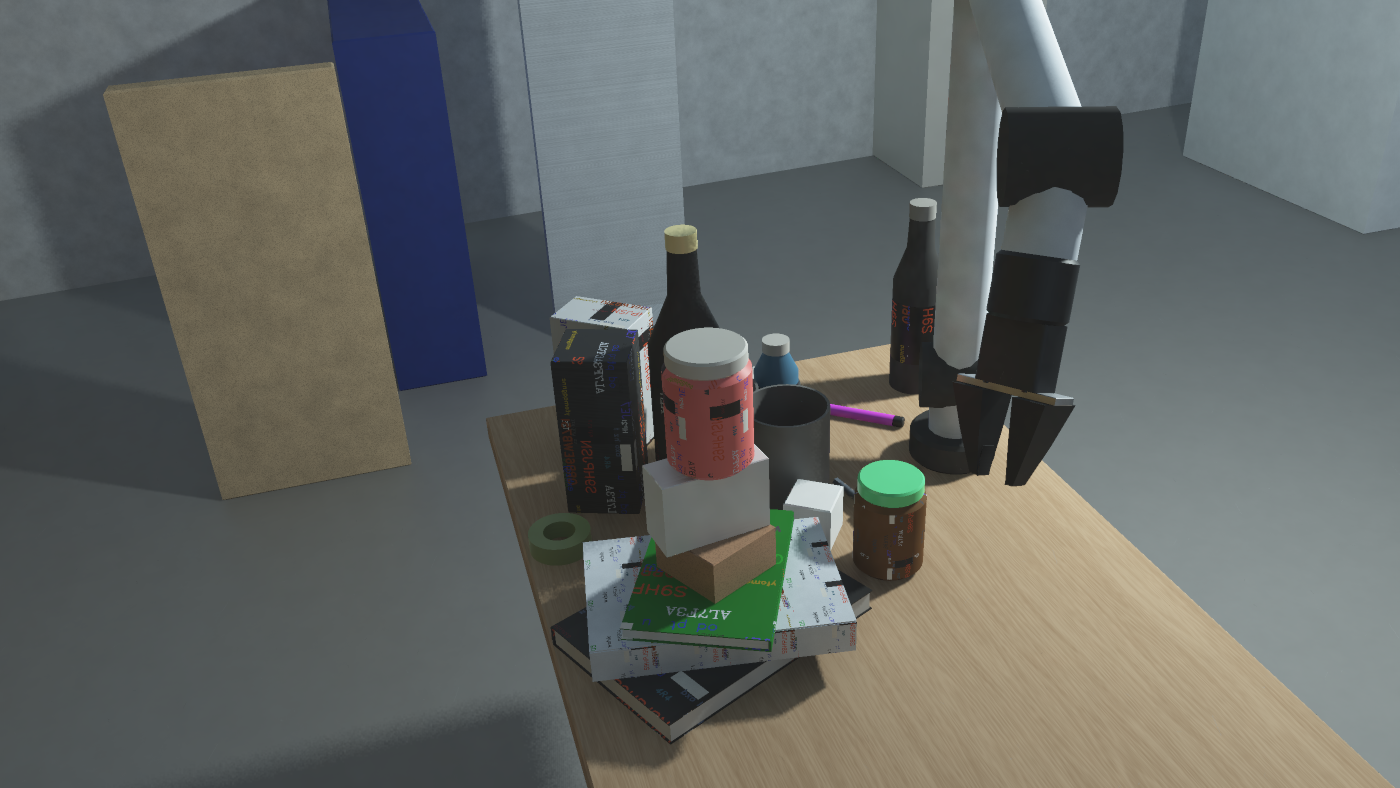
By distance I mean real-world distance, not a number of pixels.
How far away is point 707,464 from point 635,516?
0.294 m

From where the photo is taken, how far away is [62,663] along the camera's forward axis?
1.940 meters

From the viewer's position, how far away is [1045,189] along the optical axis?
0.805 meters

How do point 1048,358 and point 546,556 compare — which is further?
point 546,556

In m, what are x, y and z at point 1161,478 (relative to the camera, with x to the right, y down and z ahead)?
(0.912, 0.167, 2.278)

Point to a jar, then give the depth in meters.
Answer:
(889,520), 1.037 meters

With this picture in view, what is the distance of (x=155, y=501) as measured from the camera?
2364 mm

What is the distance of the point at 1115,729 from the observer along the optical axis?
0.905m

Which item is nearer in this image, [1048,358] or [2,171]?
[1048,358]

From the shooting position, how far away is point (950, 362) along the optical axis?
1185 mm

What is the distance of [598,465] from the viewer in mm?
1165

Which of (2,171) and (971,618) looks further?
(2,171)

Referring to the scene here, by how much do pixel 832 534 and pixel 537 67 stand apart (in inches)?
71.15

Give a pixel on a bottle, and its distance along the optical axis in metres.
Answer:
(914,297), 1.323 metres

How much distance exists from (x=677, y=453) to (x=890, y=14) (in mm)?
3237

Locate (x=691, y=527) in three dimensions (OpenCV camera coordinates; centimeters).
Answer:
(-0.7, 11.0, 94.7)

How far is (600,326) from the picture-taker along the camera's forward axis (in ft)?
4.009

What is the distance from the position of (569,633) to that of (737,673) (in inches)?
6.10

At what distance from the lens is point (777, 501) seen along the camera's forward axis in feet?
3.829
